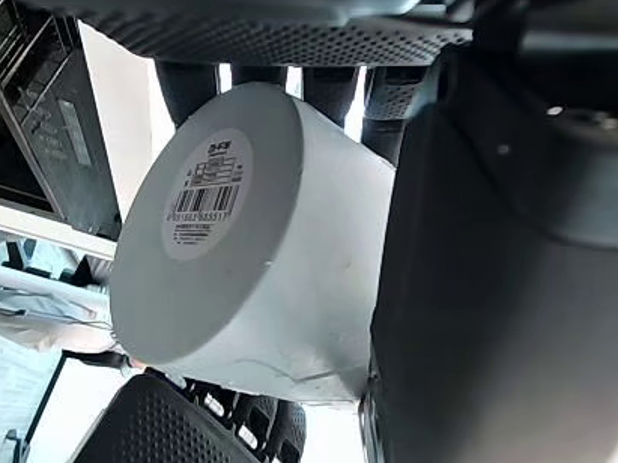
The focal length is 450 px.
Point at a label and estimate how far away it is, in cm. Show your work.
Pixel: (214, 181)
Edge pixels: (179, 259), (238, 129)
Apparent size = sqrt((238 - 179)^2 + (259 - 129)^2) = 143 px
Actual size ≈ 3.2 cm
Depth = focal length * actual size / apparent size = 450 * 3.2 / 143 = 10.1 cm
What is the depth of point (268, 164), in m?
0.091
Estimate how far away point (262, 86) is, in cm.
10.6
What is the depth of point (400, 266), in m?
0.062
